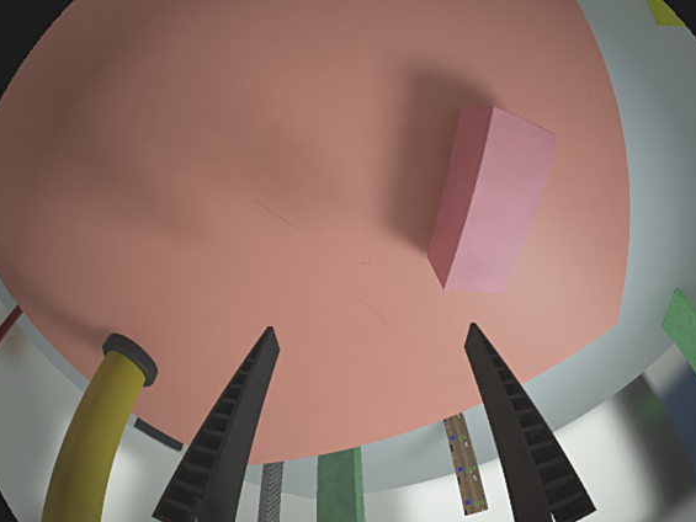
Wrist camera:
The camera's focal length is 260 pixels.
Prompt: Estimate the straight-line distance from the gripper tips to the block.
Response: 9.4 cm

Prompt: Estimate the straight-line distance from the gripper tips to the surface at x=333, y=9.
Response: 18.9 cm

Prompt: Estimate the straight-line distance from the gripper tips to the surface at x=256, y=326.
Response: 13.7 cm

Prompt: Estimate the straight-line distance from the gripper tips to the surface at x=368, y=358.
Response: 13.2 cm

